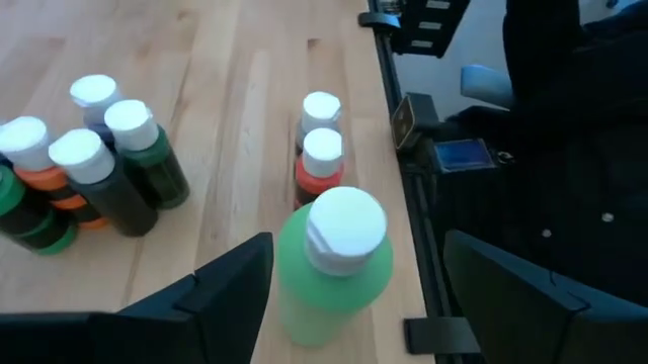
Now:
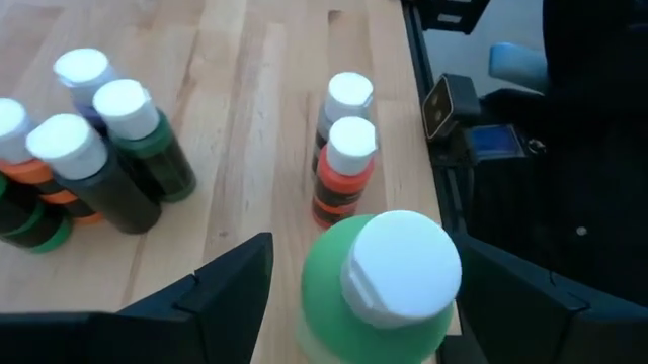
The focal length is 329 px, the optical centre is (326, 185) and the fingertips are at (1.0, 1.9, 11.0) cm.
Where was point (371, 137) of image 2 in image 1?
[338, 144]
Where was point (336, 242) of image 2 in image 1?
[300, 220]
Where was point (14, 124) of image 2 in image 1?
[38, 137]
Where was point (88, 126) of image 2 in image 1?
[100, 139]
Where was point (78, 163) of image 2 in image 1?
[91, 169]
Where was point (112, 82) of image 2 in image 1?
[119, 102]
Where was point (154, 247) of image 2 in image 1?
[151, 249]
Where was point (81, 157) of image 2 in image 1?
[94, 164]
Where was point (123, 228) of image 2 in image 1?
[123, 231]
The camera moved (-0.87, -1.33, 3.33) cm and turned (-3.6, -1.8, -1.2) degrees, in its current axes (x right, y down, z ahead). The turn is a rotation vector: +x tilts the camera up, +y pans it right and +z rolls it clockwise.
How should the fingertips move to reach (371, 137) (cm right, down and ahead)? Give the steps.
In image 1: (338, 144)
Lens distortion: small
Without the rotation = (338, 144) rotated by (3.6, 1.8, 1.2) degrees = (350, 123)
Disparity in x = 350 - 371 = -21 px
Pixels from centre = 350 - 326 = 24 px
Depth = (focal length * move right - pixels from centre * move ahead) / disparity = (329 * (-0.87) - 24 * 3.33) / (-21) = (-286.23 - 79.92) / (-21) = -366.15 / (-21) = 17.4 cm
Right of the camera = (x - centre x) * depth / focal length = (371 - 326) * 17.4 / 329 = 2.4 cm
Down from the camera = (y - centre y) * depth / focal length = (137 - 185) * 17.4 / 329 = -2.5 cm
From the fingertips = (right, down, depth) - fingertips = (2.4, -2.5, 17.4) - (1.0, 1.9, 11.0) = (1.4, -4.4, 6.4) cm
Is that point where the fingertips would close? no
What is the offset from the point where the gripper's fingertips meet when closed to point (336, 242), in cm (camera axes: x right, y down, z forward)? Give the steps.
In image 1: (300, 220)
Lens distortion: small
Without the rotation = (300, 220) rotated by (3.6, 1.8, 1.2) degrees = (310, 199)
Disparity in y = 199 - 242 = -43 px
Pixels from centre = 199 - 185 = 14 px
Depth = (focal length * move down - pixels from centre * move ahead) / disparity = (329 * (-1.33) - 14 * 3.33) / (-43) = (-437.57 - 46.62) / (-43) = -484.19 / (-43) = 11.3 cm
Right of the camera = (x - centre x) * depth / focal length = (336 - 326) * 11.3 / 329 = 0.3 cm
Down from the camera = (y - centre y) * depth / focal length = (242 - 185) * 11.3 / 329 = 2.0 cm
From the fingertips = (right, down, depth) - fingertips = (0.3, 2.0, 11.3) - (1.0, 1.9, 11.0) = (-0.7, 0.1, 0.3) cm
Is that point where the fingertips would close? yes
